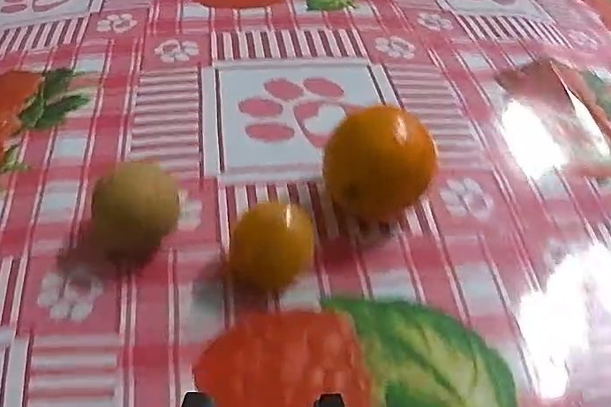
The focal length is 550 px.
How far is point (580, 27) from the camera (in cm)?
26.6
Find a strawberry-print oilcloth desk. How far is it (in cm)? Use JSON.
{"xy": [169, 56], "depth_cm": 22.1}
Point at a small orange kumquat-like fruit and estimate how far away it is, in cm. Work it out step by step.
Location: (273, 246)
Opposite edges: (265, 291), (277, 202)
Size in pixels = √((277 − 265)² + (291 − 202)²) = 90 px
Physical size ≈ 2.4 cm
Depth = focal length × physical size ÷ size in pixels = 550 × 2.4 ÷ 90 = 14.7 cm
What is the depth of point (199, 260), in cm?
15.9
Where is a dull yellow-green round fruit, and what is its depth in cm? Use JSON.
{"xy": [134, 208], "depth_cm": 14.6}
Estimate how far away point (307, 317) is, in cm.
14.9
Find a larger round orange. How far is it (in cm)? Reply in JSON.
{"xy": [379, 164], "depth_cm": 14.9}
